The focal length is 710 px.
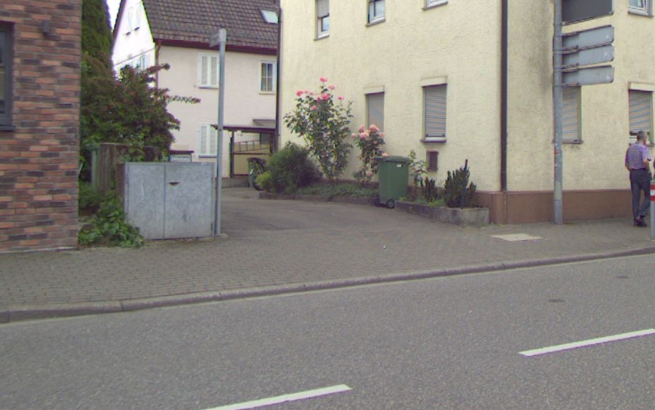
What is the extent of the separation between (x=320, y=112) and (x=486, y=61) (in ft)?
17.9

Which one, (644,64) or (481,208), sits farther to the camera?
(644,64)

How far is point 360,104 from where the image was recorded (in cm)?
1685

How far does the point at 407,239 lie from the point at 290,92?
10524 millimetres

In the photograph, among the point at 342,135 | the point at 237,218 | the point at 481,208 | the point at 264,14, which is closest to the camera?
the point at 237,218

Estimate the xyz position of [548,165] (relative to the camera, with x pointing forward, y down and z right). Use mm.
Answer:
(13594, -727, 4322)

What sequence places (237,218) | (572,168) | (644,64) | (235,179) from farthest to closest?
(235,179), (644,64), (572,168), (237,218)

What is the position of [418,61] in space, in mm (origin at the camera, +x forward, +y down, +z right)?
(14767, -2944, 1944)

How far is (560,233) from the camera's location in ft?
37.6

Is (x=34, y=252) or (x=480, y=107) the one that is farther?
(x=480, y=107)

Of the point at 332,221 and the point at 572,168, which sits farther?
the point at 572,168

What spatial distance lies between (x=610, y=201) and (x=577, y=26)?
3835 mm

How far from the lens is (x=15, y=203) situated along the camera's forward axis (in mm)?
8993

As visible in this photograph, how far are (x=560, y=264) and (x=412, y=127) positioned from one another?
255 inches

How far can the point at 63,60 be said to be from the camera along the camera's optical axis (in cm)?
908

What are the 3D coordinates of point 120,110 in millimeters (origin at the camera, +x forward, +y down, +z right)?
(15029, -1940, -4363)

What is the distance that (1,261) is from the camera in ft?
27.3

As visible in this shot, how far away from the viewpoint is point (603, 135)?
47.2ft

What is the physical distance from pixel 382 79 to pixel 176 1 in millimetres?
17615

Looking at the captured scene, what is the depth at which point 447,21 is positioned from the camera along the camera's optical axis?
45.2ft

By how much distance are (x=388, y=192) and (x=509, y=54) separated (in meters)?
3.74

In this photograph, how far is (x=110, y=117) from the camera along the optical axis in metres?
14.9

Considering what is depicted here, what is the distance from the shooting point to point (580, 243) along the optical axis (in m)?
10.7
